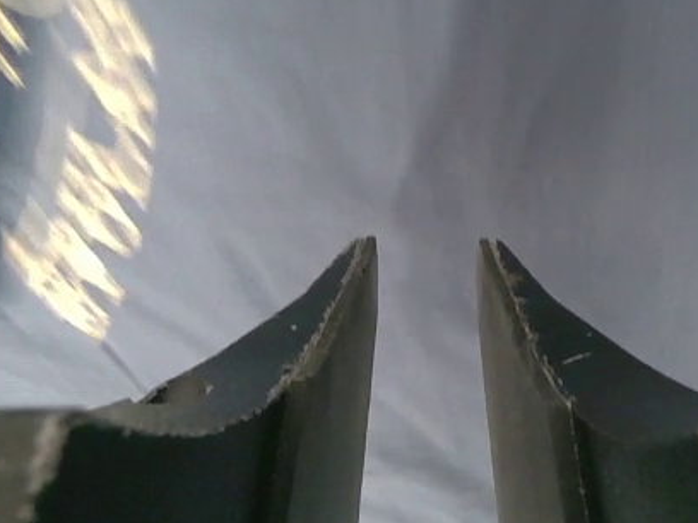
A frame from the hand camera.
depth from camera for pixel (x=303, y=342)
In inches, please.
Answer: 4 in
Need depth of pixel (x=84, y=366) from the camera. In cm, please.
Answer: 21 cm
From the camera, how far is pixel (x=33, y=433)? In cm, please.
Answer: 4 cm
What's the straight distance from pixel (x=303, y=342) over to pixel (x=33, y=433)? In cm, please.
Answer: 6 cm
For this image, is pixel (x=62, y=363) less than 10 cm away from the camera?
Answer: No
